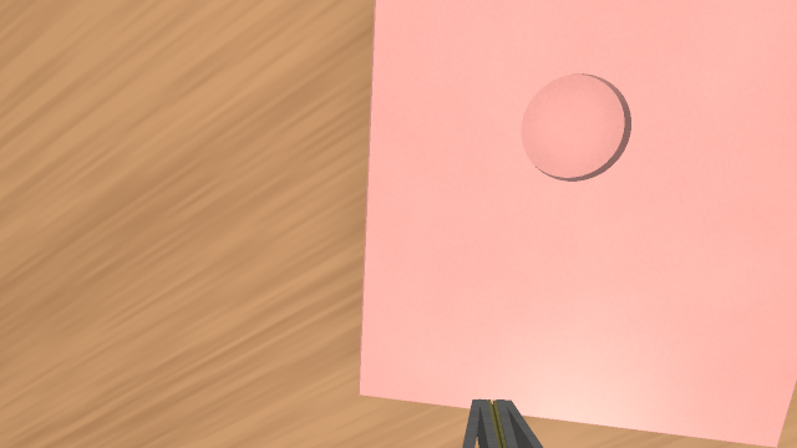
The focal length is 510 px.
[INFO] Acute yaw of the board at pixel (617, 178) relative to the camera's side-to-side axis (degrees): 87
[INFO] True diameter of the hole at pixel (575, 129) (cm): 2.5
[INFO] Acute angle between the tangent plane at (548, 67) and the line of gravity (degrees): 90
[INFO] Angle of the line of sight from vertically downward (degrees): 17
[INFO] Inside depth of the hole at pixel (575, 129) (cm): 0.5
